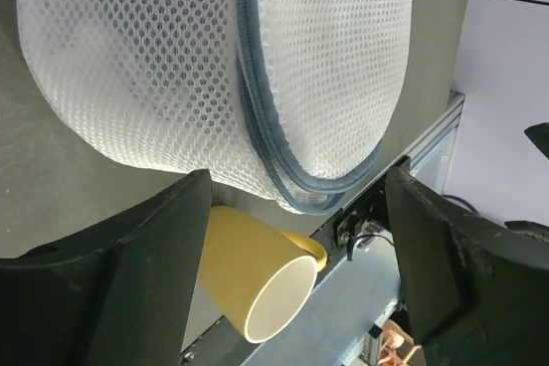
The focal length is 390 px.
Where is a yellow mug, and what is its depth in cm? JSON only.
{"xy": [257, 270], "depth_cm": 29.4}
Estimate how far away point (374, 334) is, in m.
0.94
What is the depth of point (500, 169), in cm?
80.9
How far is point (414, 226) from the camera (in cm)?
11.3
